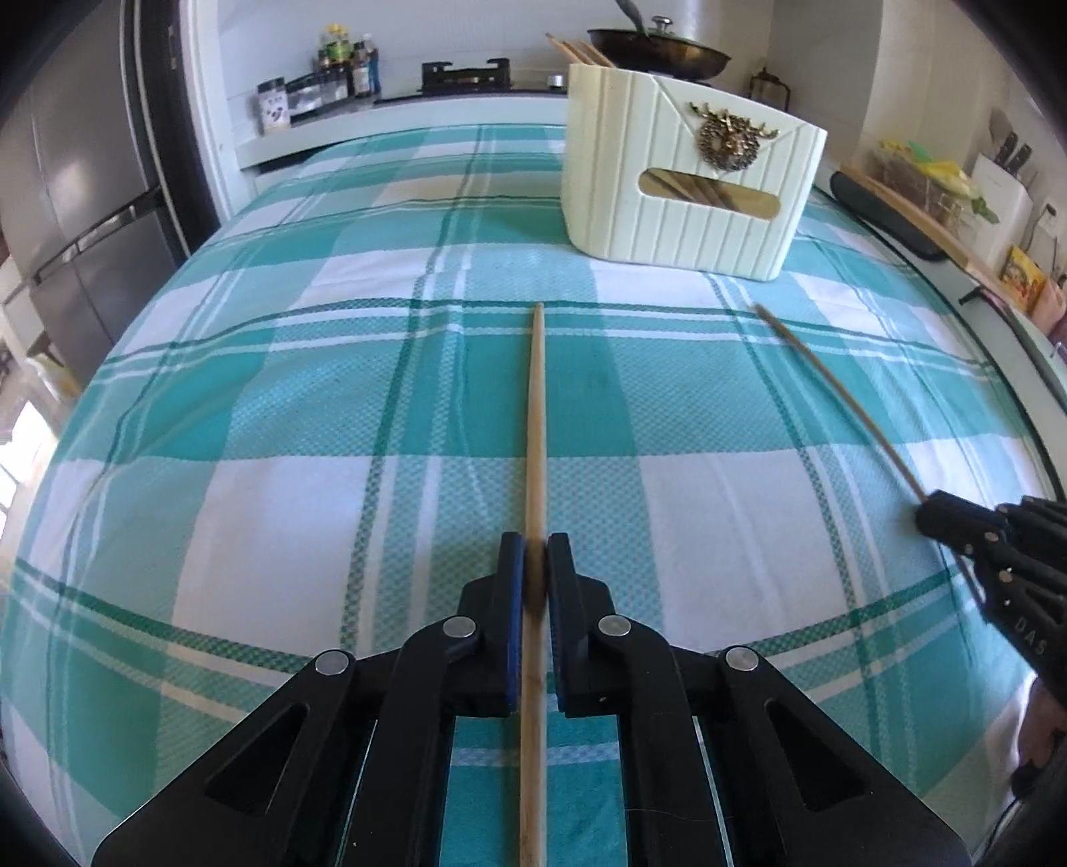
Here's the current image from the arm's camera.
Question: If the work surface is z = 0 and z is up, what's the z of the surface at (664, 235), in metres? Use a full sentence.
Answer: The surface at (664, 235) is 0.022 m above the work surface.

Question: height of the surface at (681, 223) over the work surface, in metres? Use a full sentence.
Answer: Measured up from the work surface, the surface at (681, 223) is at 0.033 m.

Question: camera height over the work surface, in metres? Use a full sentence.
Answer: The lens's height over the work surface is 0.123 m.

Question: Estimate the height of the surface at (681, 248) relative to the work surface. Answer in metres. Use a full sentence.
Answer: The surface at (681, 248) is 0.015 m above the work surface.

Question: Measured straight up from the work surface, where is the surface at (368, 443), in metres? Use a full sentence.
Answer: Relative to the work surface, the height of the surface at (368, 443) is 0.000 m.

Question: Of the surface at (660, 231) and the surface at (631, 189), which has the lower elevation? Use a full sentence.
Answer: Of the surface at (660, 231) and the surface at (631, 189), the surface at (660, 231) is lower.

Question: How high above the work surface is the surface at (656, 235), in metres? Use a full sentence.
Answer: Relative to the work surface, the height of the surface at (656, 235) is 0.021 m.

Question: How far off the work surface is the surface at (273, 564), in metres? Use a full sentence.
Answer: The surface at (273, 564) is 0.000 m above the work surface.

